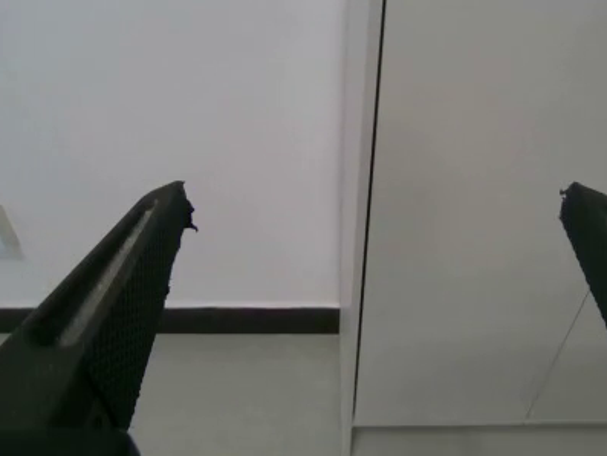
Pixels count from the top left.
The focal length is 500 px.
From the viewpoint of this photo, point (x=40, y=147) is 27 inches away.
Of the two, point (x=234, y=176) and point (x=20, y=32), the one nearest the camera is point (x=20, y=32).
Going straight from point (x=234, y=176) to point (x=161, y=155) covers 4 inches.
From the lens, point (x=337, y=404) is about 32 inches away.
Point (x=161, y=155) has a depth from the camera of 27 inches.
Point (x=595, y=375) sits 24 inches from the camera.
